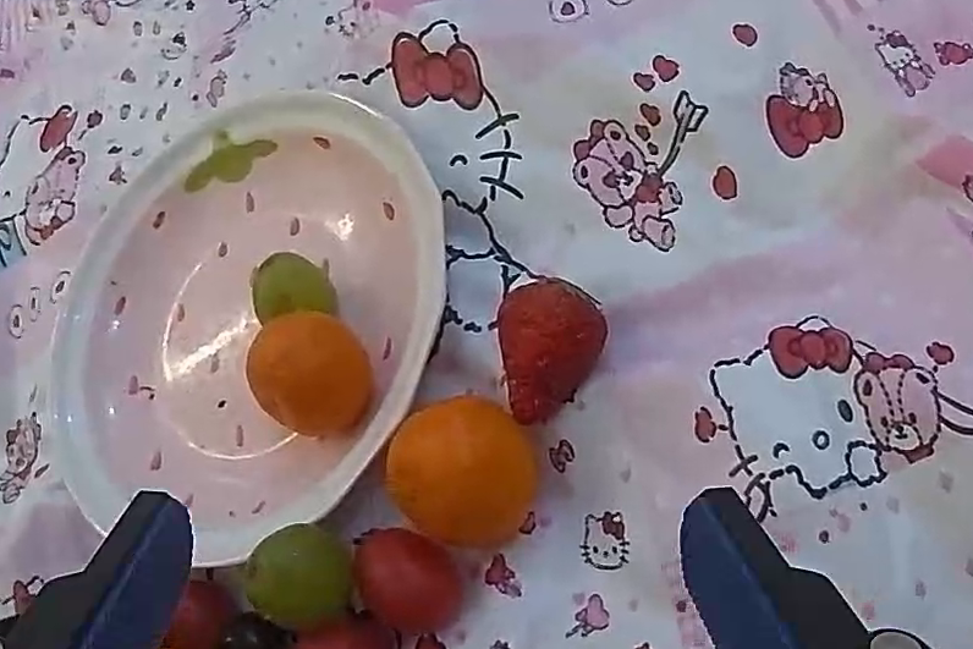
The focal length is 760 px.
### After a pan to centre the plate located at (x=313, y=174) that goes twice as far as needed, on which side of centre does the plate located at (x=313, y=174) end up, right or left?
right

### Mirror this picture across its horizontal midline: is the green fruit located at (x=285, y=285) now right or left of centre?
left

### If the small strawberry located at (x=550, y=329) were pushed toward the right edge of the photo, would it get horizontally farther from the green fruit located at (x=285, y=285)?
yes

